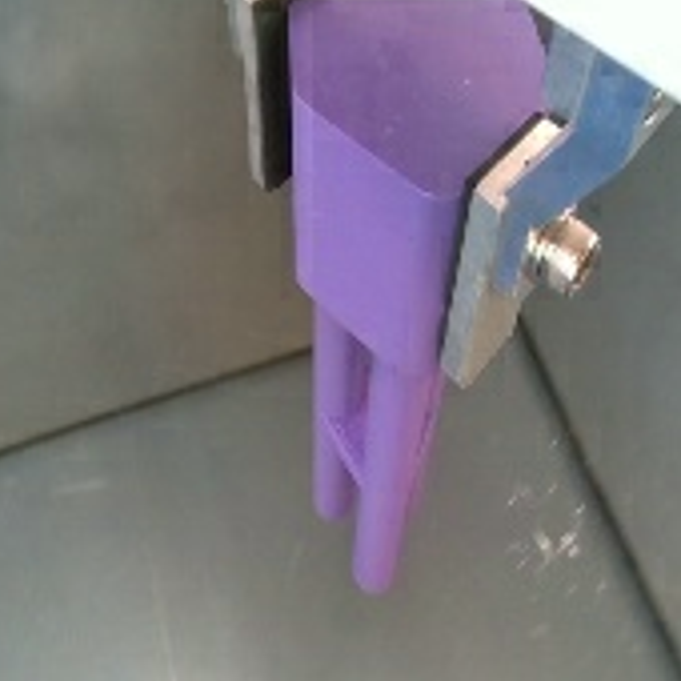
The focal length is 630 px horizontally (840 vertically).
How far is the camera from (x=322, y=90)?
0.434 feet

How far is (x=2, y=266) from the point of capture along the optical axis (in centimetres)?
32.5

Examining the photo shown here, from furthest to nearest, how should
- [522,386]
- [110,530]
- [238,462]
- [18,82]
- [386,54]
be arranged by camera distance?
1. [522,386]
2. [238,462]
3. [110,530]
4. [18,82]
5. [386,54]

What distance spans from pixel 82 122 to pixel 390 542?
23.2 centimetres

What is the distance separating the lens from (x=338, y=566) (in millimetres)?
339

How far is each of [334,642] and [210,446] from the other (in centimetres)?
10.9

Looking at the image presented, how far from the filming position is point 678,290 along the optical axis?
351 mm

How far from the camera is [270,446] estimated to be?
365 mm

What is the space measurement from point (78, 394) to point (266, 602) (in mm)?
138

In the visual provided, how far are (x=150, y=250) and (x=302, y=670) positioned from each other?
0.616ft

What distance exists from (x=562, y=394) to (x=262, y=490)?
188mm

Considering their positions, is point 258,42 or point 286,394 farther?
point 286,394

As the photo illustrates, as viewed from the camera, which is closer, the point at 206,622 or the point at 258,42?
the point at 258,42

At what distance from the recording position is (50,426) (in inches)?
13.75

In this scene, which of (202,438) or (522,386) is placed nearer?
(202,438)

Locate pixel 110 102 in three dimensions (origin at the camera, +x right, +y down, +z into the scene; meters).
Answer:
(-0.120, -0.093, 0.328)

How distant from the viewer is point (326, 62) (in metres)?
0.136

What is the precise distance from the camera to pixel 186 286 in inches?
14.10

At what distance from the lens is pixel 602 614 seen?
0.340 meters

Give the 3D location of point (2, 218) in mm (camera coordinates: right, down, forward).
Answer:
(-175, -47, 321)

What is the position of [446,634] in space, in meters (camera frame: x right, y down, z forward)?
(0.056, 0.117, 0.328)

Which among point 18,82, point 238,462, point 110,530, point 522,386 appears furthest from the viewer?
point 522,386

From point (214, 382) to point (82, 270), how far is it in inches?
3.52
